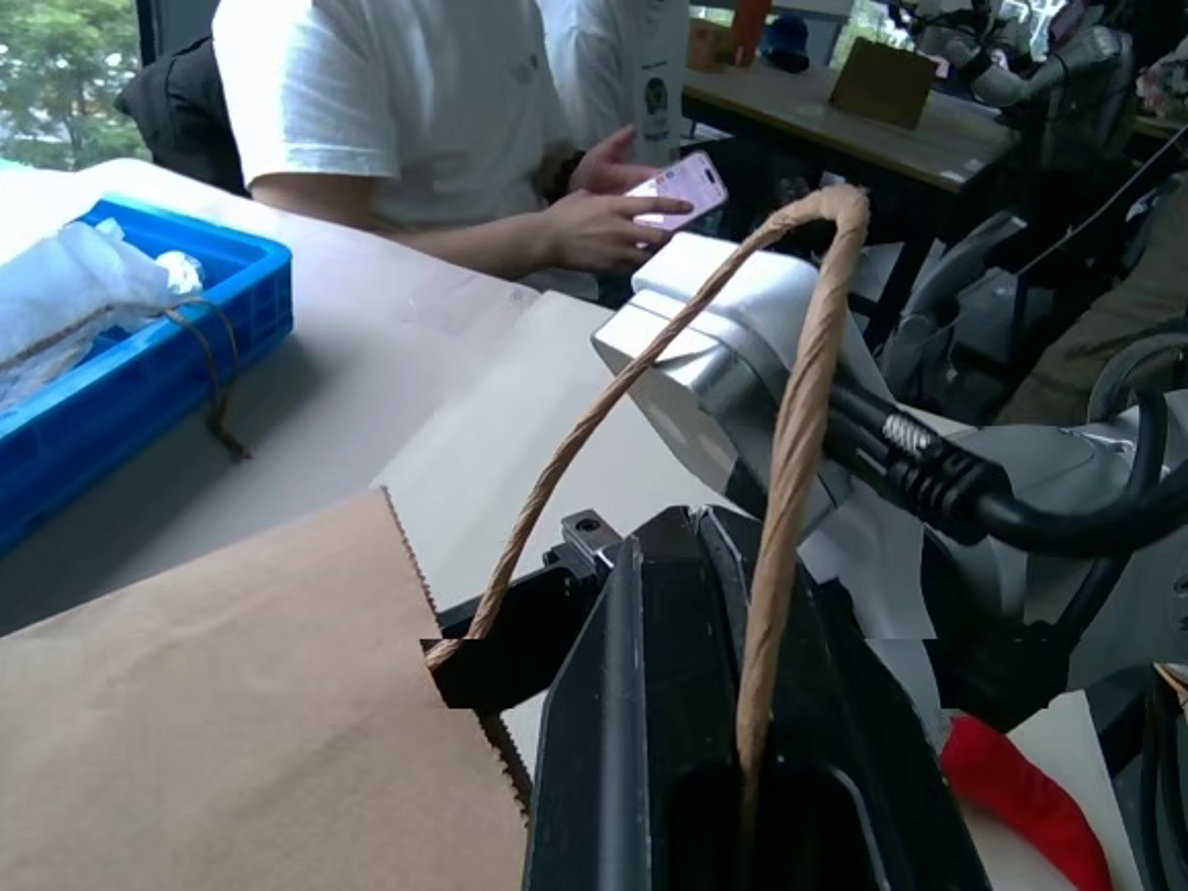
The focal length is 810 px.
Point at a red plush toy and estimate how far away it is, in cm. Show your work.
Pixel: (988, 773)
Edge pixels: (1018, 832), (1057, 785)
Span in pixels = sqrt((1057 - 1018)**2 + (832 - 785)**2) = 61 px
Actual span ~ 2.5 cm
Depth = focal length * actual span / span in pixels = 810 * 2.5 / 61 = 33.2 cm
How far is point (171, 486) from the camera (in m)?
0.39
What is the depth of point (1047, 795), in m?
0.32
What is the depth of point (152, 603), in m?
0.17
